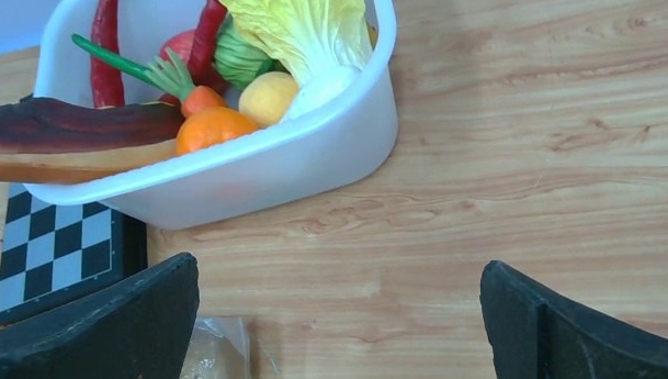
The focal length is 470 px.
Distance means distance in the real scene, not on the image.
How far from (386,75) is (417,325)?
8.26 inches

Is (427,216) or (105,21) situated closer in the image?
(427,216)

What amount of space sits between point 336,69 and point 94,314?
0.305 metres

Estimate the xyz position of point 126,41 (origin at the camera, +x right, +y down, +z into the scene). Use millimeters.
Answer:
(-230, -164, 540)

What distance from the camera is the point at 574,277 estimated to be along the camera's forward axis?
36.8 cm

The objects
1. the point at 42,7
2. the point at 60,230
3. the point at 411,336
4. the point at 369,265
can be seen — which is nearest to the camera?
the point at 411,336

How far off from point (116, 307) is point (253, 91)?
37.5cm

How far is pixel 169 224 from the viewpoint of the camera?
486 millimetres

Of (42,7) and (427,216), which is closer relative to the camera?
(427,216)

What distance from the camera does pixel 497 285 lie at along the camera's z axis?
0.125m

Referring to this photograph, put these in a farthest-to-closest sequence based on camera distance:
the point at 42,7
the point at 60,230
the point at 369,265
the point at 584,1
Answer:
the point at 42,7 > the point at 60,230 > the point at 584,1 > the point at 369,265

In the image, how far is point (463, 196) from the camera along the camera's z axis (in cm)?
43.0

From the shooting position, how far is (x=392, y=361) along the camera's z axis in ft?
1.262

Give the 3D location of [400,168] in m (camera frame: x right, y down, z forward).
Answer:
(0.067, -0.020, 0.464)

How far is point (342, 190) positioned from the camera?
473 mm

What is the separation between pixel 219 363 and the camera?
37.4 cm

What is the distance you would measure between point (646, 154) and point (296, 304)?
33.7 centimetres

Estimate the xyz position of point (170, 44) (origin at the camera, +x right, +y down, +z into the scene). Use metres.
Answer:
(-0.180, -0.160, 0.536)

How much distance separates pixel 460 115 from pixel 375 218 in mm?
134

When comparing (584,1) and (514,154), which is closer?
(514,154)

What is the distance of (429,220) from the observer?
43.0cm

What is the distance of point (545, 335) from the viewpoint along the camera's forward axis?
0.092 metres

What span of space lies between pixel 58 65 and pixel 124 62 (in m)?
0.062
